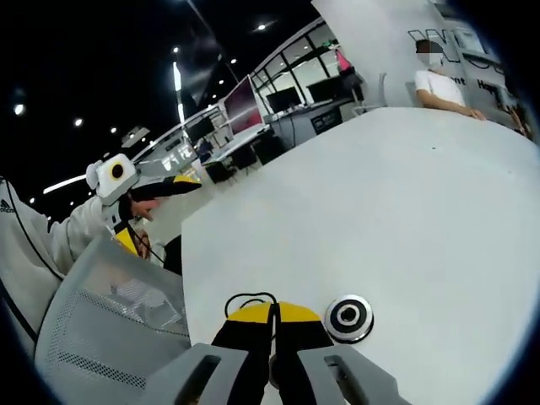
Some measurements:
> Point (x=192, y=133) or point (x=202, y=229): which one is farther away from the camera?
Farther: point (x=192, y=133)
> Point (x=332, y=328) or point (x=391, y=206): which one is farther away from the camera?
Farther: point (x=391, y=206)
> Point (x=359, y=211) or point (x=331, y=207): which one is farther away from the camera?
Farther: point (x=331, y=207)
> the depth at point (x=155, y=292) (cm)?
It's 24.2 centimeters away.
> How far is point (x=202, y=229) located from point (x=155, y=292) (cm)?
Straight line: 20.6 centimeters.
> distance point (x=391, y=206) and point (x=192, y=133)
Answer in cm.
My estimate is 344.9 centimeters.
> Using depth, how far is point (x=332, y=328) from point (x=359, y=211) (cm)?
About 17.4 centimeters apart.
